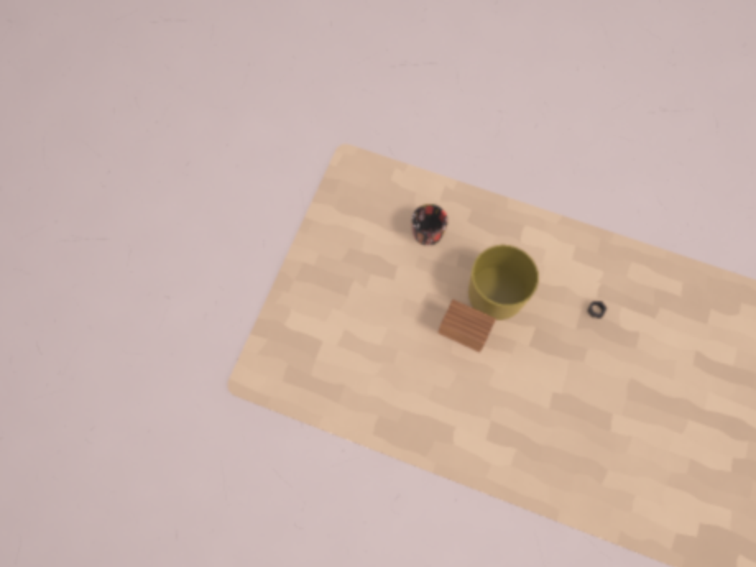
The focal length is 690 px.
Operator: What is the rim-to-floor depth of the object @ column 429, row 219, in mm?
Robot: 25
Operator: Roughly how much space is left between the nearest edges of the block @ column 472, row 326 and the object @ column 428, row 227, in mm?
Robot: 69
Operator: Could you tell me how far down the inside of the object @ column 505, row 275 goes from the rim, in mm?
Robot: 46
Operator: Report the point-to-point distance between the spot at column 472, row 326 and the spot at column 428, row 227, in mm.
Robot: 126
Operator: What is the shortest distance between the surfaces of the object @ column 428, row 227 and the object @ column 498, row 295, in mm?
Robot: 47
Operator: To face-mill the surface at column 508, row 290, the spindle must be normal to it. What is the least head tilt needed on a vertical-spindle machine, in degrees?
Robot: 0
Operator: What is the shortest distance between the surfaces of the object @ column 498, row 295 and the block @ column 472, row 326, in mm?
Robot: 6
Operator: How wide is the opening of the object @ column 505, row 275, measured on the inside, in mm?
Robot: 60
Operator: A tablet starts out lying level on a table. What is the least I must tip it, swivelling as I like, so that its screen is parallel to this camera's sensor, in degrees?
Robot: 22
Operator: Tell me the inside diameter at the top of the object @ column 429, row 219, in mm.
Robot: 32
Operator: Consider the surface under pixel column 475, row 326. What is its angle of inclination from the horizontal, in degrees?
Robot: 1
